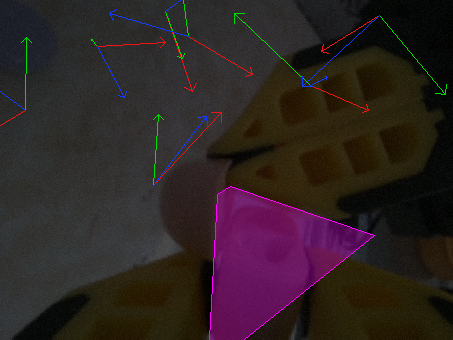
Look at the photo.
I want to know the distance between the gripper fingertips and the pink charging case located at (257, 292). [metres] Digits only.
0.021

